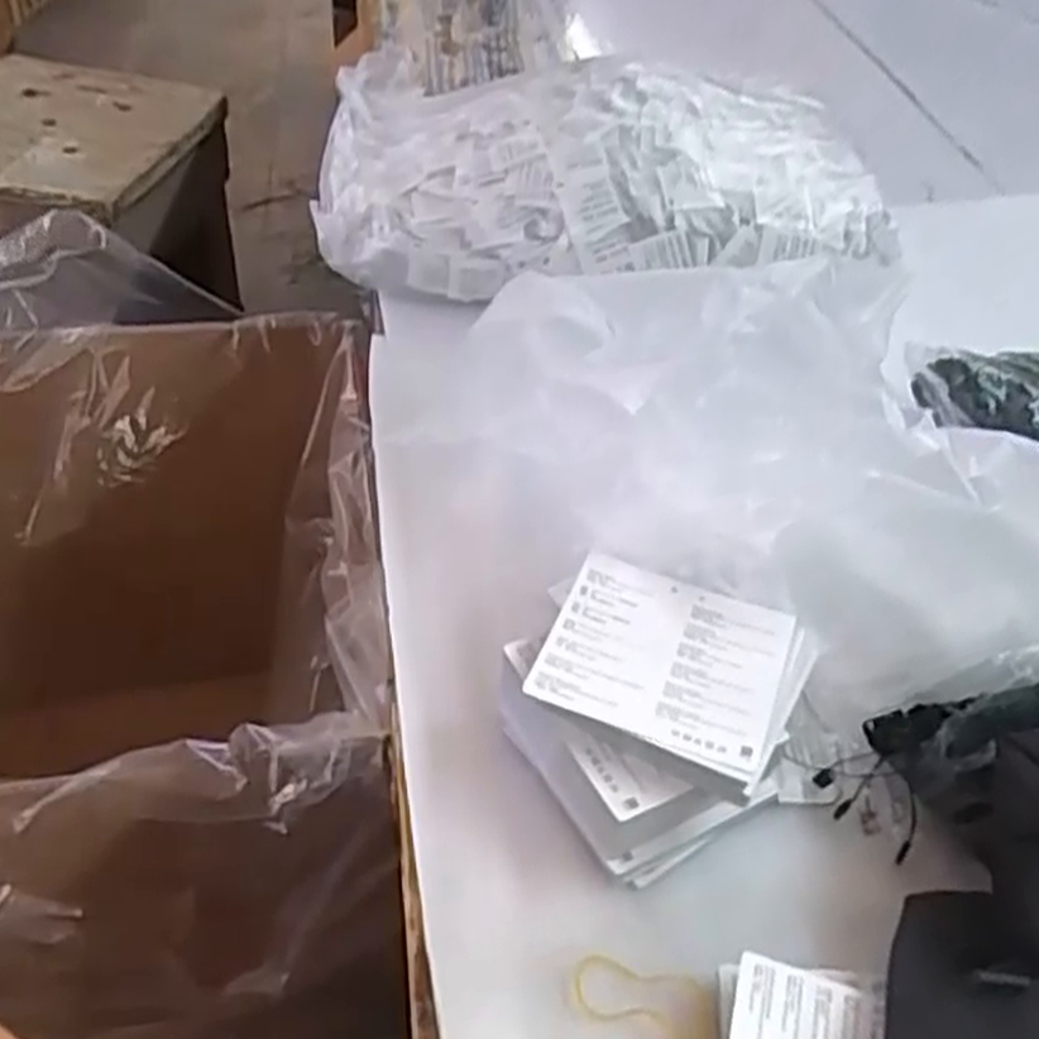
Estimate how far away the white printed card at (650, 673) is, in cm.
44.1
